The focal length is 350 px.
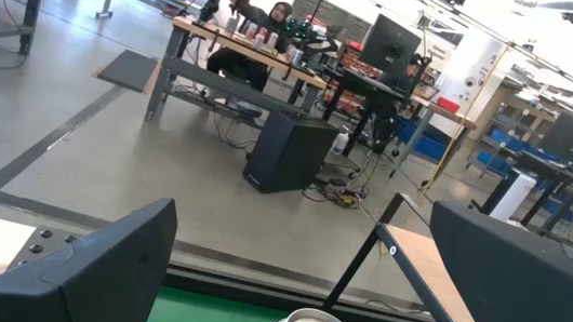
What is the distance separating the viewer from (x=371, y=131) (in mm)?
3645

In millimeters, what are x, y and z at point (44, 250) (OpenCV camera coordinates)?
(-199, 74, 280)

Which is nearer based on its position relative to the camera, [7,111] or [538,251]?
[538,251]

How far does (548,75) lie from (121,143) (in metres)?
5.273

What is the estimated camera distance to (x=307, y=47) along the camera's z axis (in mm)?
2737

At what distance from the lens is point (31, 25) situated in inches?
114.97

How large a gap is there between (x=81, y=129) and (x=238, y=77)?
4.071 feet

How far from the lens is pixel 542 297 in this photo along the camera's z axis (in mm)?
72

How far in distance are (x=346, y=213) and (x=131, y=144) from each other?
1.738 m

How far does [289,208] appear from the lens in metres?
2.562

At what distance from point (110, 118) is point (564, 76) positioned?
5.388 metres

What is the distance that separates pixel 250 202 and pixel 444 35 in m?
4.025

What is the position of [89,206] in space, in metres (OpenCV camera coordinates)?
(-0.972, 0.226, 1.682)

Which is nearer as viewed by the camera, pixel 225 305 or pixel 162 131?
pixel 225 305

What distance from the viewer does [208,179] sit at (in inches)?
95.84

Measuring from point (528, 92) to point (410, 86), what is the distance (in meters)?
2.518

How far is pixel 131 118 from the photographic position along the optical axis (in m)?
2.745

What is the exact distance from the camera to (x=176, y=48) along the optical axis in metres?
2.425

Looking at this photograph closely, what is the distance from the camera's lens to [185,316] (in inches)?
13.04

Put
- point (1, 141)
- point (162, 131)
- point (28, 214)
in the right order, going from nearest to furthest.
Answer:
point (28, 214), point (1, 141), point (162, 131)

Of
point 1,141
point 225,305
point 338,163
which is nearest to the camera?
point 225,305

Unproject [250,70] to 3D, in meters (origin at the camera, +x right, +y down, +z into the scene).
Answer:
(-0.303, -0.747, 2.874)

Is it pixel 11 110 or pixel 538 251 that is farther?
pixel 11 110
